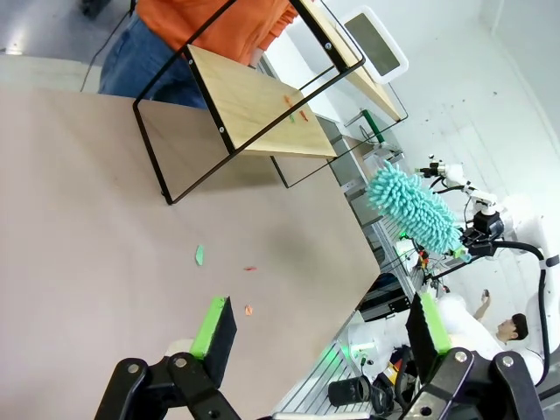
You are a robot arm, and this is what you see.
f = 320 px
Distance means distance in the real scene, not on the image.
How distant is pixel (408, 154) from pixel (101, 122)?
3825 millimeters
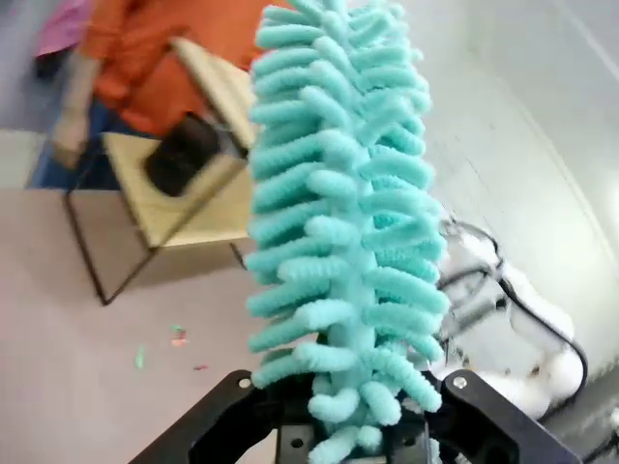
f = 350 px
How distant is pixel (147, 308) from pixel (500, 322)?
3871 millimeters
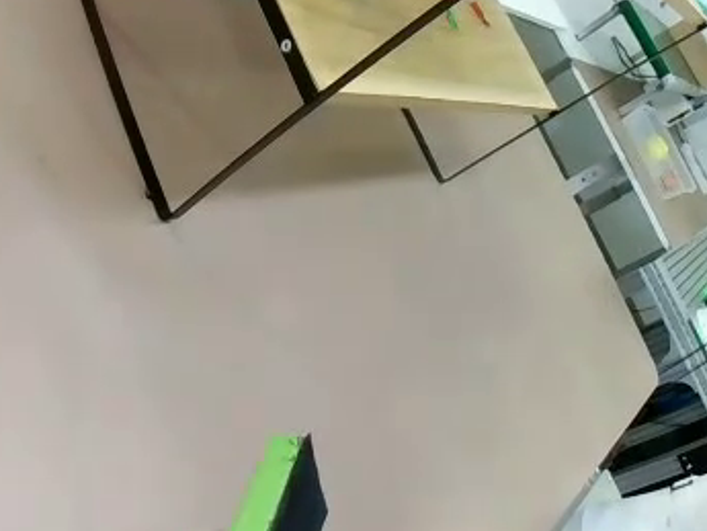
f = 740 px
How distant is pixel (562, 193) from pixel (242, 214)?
701 millimeters
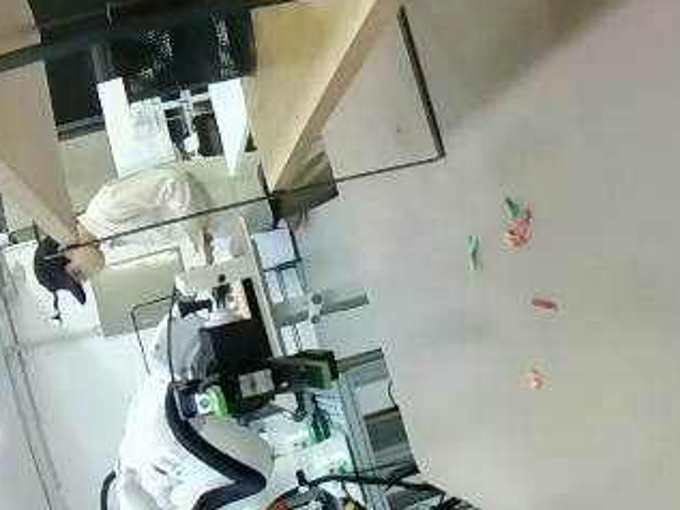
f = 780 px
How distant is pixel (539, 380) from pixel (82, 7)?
6845 millimeters
